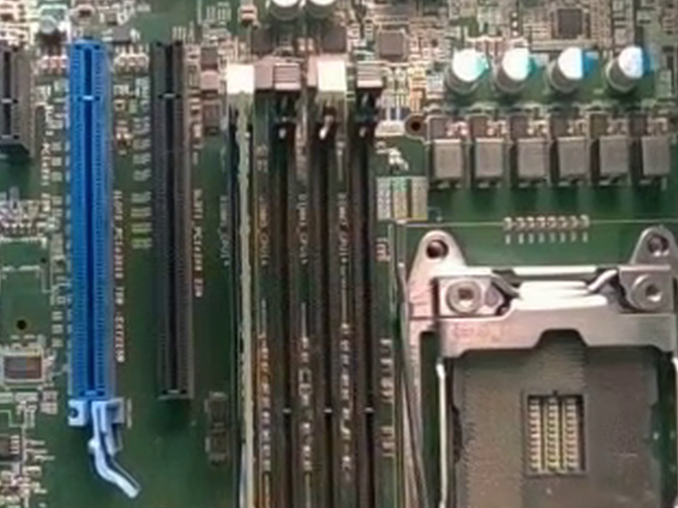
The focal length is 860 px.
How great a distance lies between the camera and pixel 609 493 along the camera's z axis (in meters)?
0.221

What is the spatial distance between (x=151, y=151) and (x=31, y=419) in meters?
0.075

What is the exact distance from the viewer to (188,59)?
0.752 feet

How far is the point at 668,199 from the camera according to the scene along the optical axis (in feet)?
0.777

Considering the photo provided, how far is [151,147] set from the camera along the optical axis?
8.60 inches

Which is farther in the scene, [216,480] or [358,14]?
[358,14]

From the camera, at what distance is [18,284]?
215 mm

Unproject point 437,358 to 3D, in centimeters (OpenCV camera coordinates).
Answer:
(2.4, 2.7, 22.0)

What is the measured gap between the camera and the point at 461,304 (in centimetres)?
22.2

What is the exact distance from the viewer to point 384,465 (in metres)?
0.217

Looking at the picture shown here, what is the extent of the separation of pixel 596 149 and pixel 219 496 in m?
0.130

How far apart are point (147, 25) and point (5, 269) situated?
7.4cm

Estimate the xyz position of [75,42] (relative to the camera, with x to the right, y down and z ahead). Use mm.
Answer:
(-66, -53, 216)

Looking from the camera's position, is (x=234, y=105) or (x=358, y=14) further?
(x=358, y=14)

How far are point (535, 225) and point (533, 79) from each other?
0.038m

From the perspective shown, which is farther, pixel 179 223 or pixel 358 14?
pixel 358 14

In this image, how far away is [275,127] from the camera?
22.4 centimetres

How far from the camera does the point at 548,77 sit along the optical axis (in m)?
0.237

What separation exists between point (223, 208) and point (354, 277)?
3.8cm

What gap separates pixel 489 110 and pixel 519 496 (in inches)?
3.90

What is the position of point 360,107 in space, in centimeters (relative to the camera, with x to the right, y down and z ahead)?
(0.5, -3.5, 21.8)
